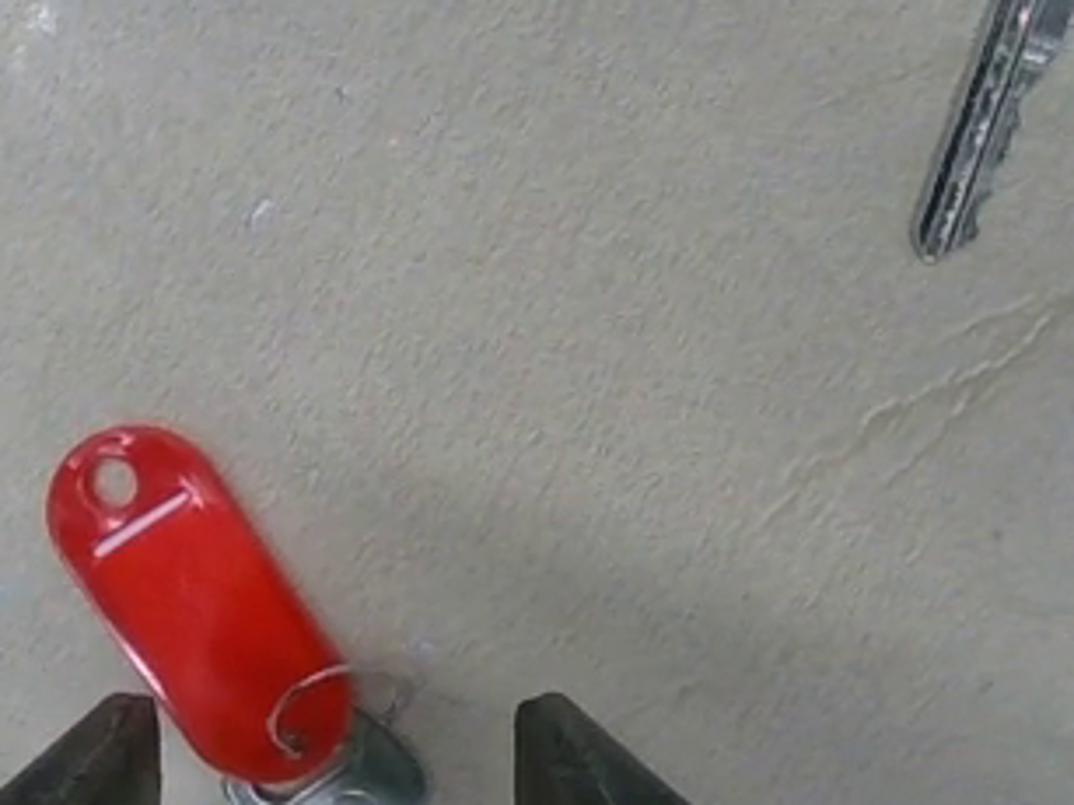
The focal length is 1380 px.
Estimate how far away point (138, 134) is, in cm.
15.7
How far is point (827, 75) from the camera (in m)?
0.150
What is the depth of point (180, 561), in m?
0.167
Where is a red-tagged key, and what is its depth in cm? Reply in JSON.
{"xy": [148, 526], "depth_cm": 16.7}
